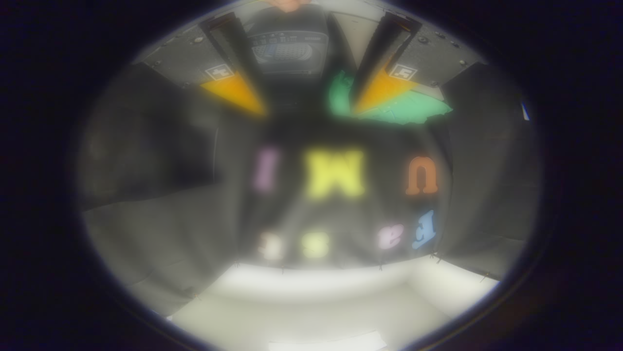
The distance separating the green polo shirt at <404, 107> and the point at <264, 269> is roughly one thousand four hundred fifty-five millimetres.
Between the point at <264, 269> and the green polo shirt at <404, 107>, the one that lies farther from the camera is the point at <264, 269>.
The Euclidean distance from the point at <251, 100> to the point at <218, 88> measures thirty-five millimetres.
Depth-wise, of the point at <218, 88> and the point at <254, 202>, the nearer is the point at <218, 88>.
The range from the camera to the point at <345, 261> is nine hundred sixty-four millimetres.
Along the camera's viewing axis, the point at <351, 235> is nine hundred sixty millimetres out.
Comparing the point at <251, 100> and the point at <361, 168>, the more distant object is the point at <361, 168>.
